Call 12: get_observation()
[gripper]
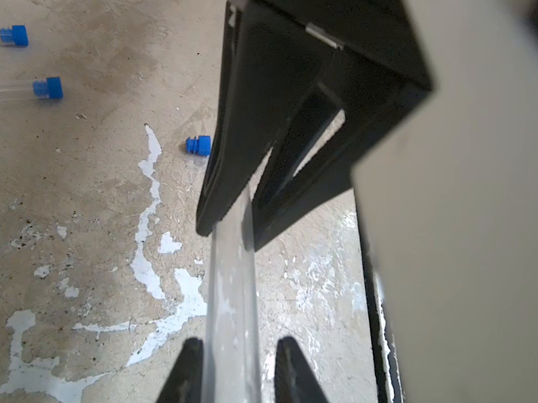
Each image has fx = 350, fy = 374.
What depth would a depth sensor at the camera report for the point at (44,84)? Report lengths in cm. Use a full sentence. The camera is separated from the point at (44,84) by 26.4 cm.
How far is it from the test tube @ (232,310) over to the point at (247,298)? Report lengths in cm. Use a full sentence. The distance of the test tube @ (232,310) from the point at (247,298) is about 0.5 cm.
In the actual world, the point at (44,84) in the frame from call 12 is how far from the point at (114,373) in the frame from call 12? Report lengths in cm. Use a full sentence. The direct distance between the point at (44,84) in the frame from call 12 and the point at (114,373) in the frame from call 12 works out to 21.1 cm.
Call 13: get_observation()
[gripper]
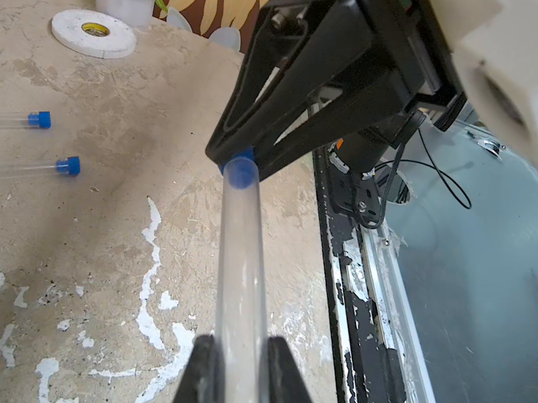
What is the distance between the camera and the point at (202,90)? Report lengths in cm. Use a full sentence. Relative to the camera, the point at (202,90) sits at a depth of 53.2 cm.
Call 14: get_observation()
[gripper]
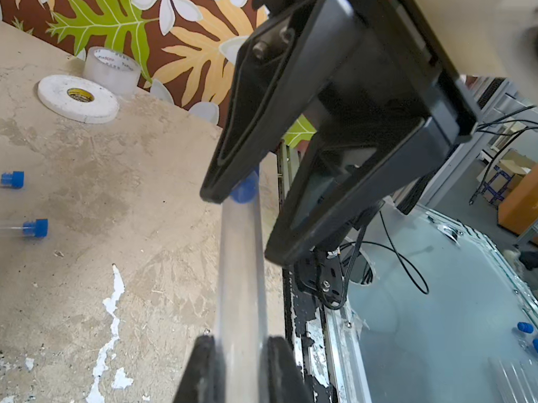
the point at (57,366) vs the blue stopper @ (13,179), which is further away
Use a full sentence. Between the point at (57,366) and the blue stopper @ (13,179), the greater distance from the camera belongs to the blue stopper @ (13,179).
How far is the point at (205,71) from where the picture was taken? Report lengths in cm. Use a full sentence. Relative to the camera, the point at (205,71) sits at a depth of 72.5 cm.
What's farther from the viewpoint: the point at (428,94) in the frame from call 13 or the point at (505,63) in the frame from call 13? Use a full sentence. Between the point at (505,63) in the frame from call 13 and the point at (428,94) in the frame from call 13, the one that lies farther from the camera is the point at (428,94) in the frame from call 13.
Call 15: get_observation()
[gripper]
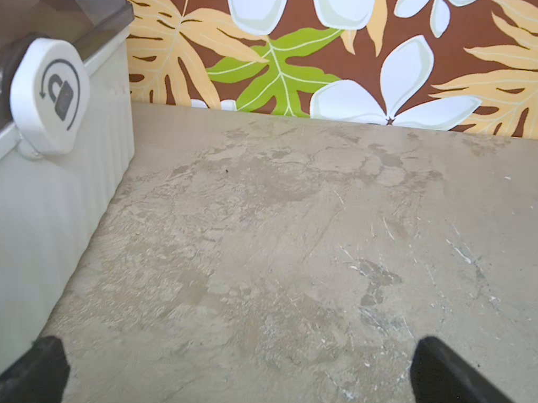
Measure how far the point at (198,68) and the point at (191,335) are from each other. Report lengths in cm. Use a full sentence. In the real scene, the point at (198,68) and the point at (191,335) are separated by 36.2 cm, point to point.
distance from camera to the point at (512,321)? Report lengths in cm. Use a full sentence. Relative to the camera, the point at (512,321) sits at a depth of 27.2 cm.
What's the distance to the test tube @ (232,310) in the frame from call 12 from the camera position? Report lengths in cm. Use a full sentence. The picture puts the test tube @ (232,310) in the frame from call 12 at a depth of 10.4 cm.
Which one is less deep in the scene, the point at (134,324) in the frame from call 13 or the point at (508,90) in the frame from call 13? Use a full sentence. Between the point at (134,324) in the frame from call 13 and the point at (508,90) in the frame from call 13, the one closer to the camera is the point at (508,90) in the frame from call 13.
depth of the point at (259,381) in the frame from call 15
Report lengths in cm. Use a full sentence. The point at (259,381) in the frame from call 15 sits 22.0 cm from the camera.
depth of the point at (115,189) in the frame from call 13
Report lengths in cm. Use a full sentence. The point at (115,189) in the frame from call 13 has a depth from the camera of 34.8 cm.
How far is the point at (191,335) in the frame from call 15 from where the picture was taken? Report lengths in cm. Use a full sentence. The point at (191,335) in the frame from call 15 lies at roughly 23.5 cm from the camera.
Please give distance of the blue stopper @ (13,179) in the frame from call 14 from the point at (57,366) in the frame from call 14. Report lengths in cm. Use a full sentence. The distance separating the blue stopper @ (13,179) in the frame from call 14 and the point at (57,366) in the frame from call 14 is roughly 19.5 cm.
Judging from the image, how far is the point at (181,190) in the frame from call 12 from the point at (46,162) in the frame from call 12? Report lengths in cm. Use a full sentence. The estimated distance from the point at (46,162) in the frame from call 12 to the point at (181,190) in the frame from call 12 is 9.9 cm.
